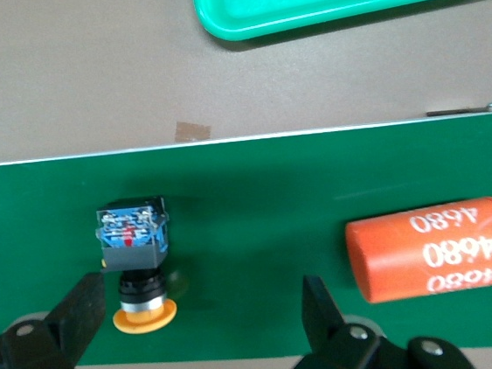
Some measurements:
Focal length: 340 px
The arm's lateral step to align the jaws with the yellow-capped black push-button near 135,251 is 4.0 centimetres left.
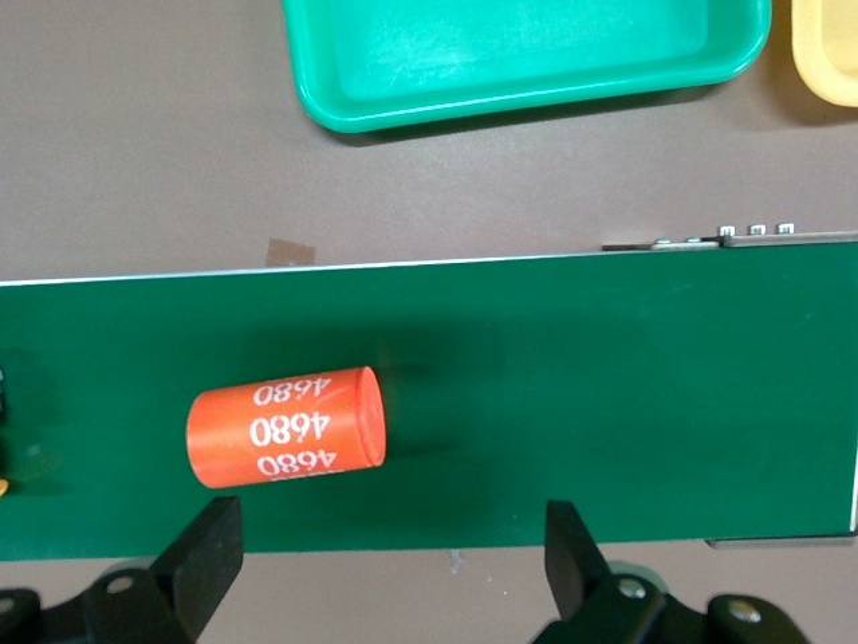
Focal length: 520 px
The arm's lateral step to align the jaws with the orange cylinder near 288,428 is 4.3 centimetres left.
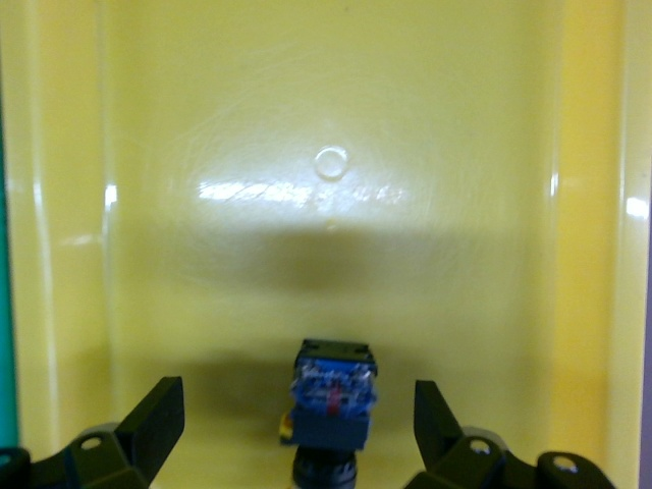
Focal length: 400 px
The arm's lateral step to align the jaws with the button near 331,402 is 1.2 centimetres right.
